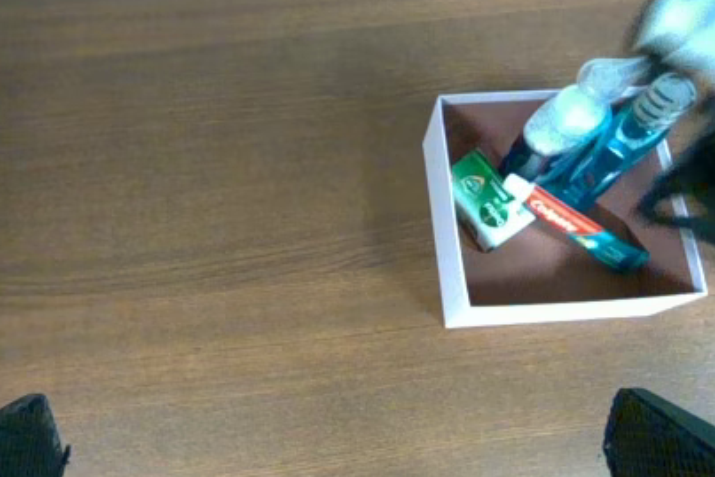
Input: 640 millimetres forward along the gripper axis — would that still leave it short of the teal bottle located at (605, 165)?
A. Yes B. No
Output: B
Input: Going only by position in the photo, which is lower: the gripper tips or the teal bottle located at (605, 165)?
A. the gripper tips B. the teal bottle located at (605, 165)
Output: A
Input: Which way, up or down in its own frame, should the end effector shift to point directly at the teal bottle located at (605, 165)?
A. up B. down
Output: B
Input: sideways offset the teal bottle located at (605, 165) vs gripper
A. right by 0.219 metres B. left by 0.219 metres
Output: A
